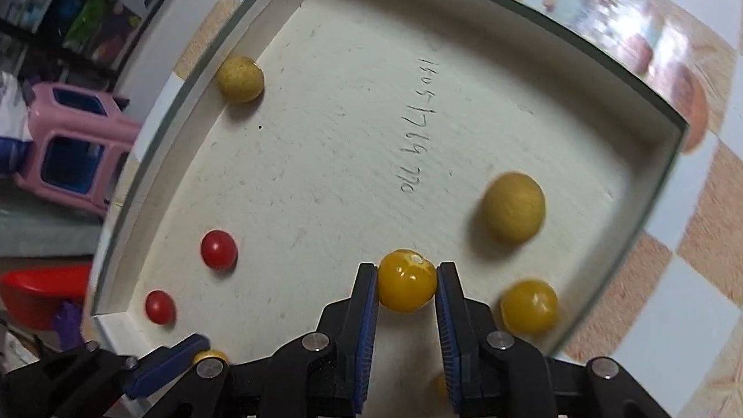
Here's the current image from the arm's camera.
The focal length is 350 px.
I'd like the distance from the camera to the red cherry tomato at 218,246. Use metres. 0.154 m
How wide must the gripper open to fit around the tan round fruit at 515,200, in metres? 0.025 m
